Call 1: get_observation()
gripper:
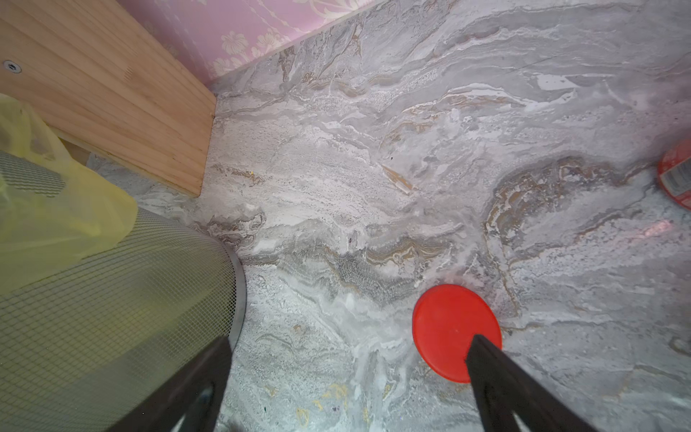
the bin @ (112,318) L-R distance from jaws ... Left by 0.169 m
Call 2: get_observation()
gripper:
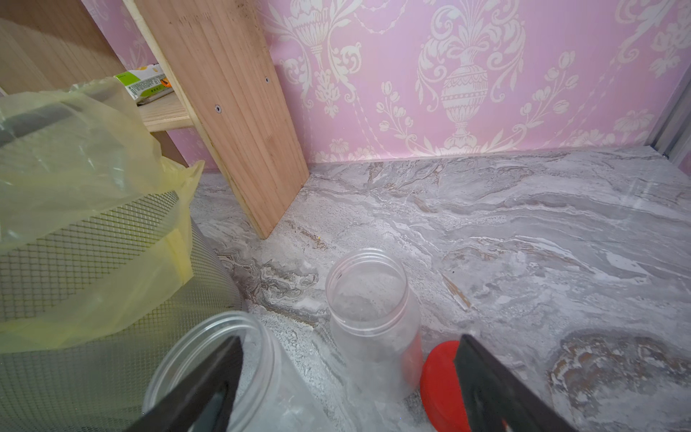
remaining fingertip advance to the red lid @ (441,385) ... 0.060 m
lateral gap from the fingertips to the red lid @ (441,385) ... Right by 0.080 m
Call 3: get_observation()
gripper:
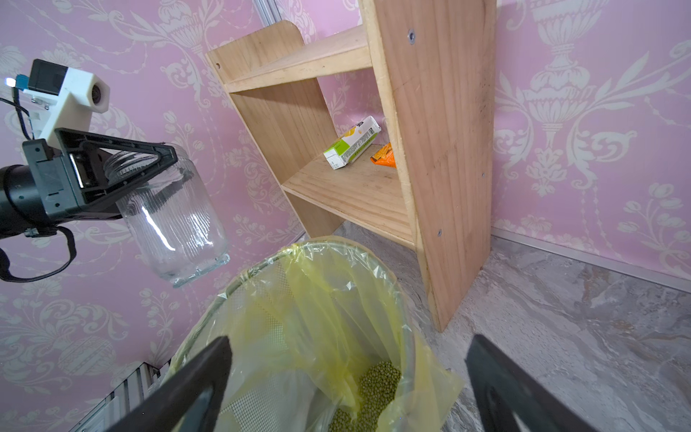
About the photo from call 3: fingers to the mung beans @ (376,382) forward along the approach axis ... 0.170 m
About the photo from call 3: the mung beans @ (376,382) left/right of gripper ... Right
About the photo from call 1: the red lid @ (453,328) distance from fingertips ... 0.135 m
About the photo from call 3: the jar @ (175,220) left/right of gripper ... Left
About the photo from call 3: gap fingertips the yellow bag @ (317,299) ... 0.236 m
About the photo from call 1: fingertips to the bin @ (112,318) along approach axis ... 0.059 m
